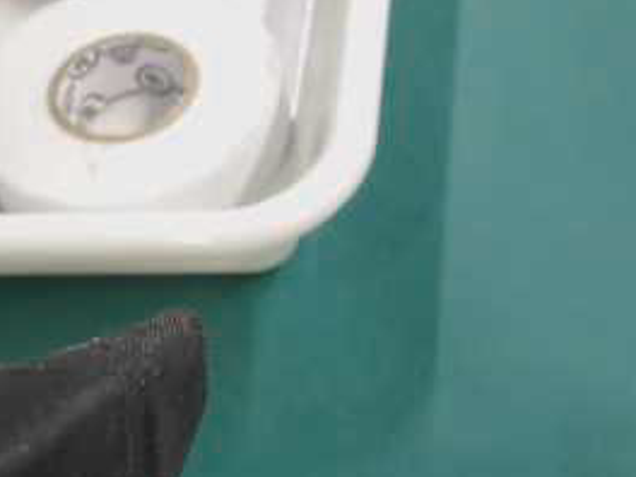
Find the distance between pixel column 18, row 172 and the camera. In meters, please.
Roughly 0.361 m
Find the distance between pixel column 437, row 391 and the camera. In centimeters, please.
Roughly 33.1 cm
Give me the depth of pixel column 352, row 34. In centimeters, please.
Roughly 35.1 cm
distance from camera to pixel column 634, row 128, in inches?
Roughly 14.7 in
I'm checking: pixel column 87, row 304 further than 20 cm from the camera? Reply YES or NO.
YES
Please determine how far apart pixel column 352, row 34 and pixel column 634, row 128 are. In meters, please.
Roughly 0.076 m
